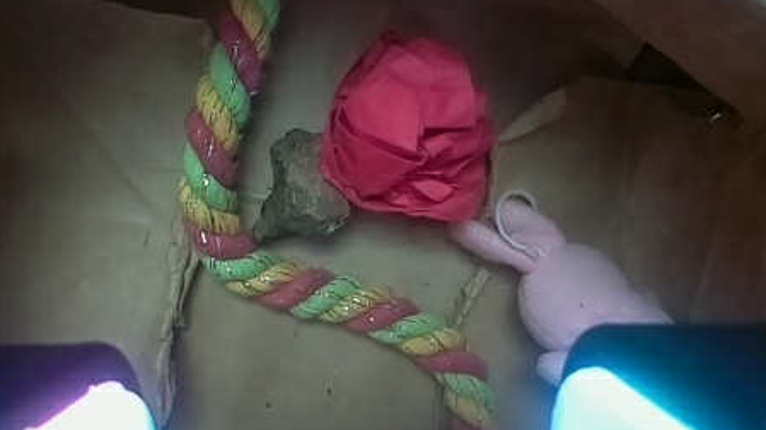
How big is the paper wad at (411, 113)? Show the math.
Physical span ~ 5.1 cm
Edges: (398, 214), (422, 38)
Span in the image = sqrt((422 - 398)**2 + (214 - 38)**2) = 178 px
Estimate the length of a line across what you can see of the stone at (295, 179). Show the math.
Physical span ~ 3.4 cm
Edges: (290, 130), (302, 235)
Span in the image = sqrt((302 - 290)**2 + (235 - 130)**2) = 106 px
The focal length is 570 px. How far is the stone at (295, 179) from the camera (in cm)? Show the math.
Distance = focal length * physical span / span in the image = 570 * 3.4 / 106 = 18.3 cm
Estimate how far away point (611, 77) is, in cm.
19.6
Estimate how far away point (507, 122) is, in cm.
19.5
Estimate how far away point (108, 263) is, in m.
0.194
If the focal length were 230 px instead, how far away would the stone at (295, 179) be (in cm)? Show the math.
Distance = focal length * physical span / span in the image = 230 * 3.4 / 106 = 7.4 cm
